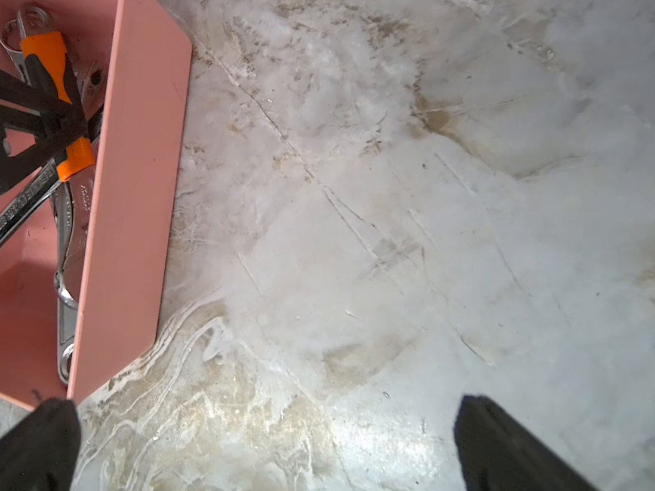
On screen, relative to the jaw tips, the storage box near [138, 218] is higher.
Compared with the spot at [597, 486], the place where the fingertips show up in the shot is higher.
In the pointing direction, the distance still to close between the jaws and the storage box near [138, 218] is 14.9 cm.
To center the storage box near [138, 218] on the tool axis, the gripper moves 8.2 cm left and 3.7 cm down.
